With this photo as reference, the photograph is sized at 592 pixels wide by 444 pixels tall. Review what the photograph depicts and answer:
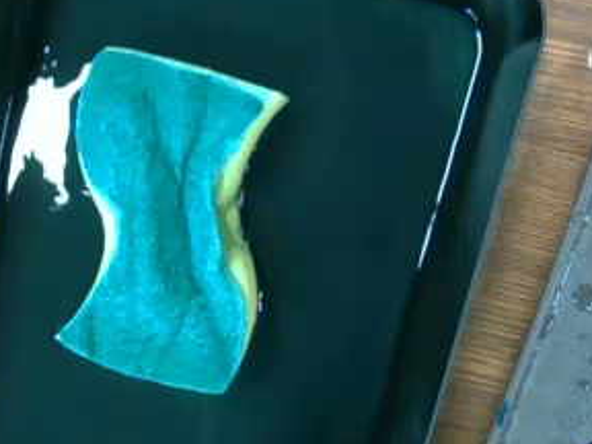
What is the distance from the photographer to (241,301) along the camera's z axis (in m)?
0.24

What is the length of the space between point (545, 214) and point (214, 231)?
0.13 metres

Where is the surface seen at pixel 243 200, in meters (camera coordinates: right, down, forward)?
(-0.021, -0.008, 0.262)

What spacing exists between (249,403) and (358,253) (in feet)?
0.25

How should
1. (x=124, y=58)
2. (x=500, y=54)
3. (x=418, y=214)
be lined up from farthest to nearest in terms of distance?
(x=418, y=214) > (x=500, y=54) > (x=124, y=58)

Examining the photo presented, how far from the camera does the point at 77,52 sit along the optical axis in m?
0.25

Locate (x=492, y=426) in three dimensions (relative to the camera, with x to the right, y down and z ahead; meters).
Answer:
(0.080, 0.085, 0.279)

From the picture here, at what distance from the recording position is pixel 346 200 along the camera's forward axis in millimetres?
265

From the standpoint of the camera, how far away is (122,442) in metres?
0.27

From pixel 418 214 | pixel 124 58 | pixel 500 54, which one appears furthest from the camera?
pixel 418 214

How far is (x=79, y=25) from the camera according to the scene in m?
0.25

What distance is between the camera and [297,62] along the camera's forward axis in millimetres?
259

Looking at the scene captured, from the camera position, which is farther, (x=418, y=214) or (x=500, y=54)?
(x=418, y=214)

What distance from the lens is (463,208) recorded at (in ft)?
0.81

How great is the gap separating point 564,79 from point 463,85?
4.1cm

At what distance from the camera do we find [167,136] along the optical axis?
0.751 feet

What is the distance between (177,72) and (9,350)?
13.2cm

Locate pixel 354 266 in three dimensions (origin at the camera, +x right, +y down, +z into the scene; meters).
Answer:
(0.023, 0.018, 0.268)

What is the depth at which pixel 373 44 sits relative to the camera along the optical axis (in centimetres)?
26.0

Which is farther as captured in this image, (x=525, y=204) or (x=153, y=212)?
(x=525, y=204)

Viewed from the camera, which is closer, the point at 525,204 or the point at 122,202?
the point at 122,202

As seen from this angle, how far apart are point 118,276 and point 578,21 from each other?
0.20 metres

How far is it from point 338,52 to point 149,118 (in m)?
0.08
